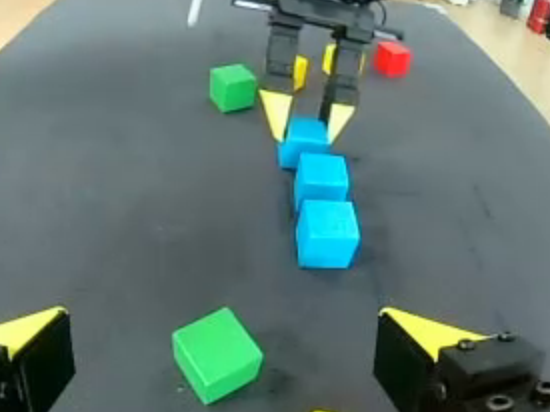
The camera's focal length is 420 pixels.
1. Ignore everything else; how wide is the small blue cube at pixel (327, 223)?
0.035 metres
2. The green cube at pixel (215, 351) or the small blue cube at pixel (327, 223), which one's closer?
The green cube
